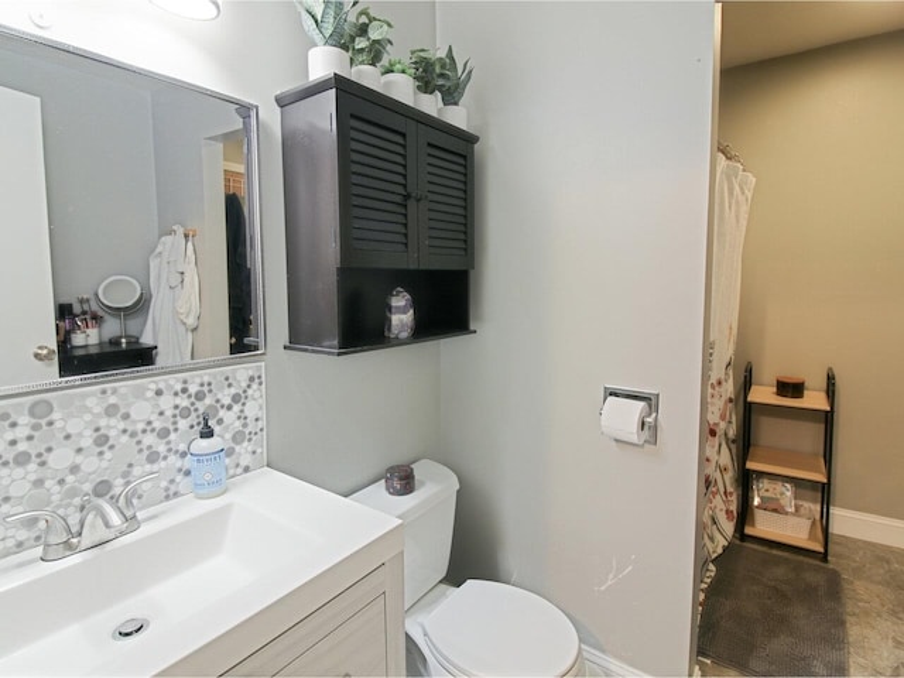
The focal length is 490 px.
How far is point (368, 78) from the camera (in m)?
1.32
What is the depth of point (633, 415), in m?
1.47
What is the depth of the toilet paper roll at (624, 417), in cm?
146.2
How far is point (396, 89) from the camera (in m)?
1.41
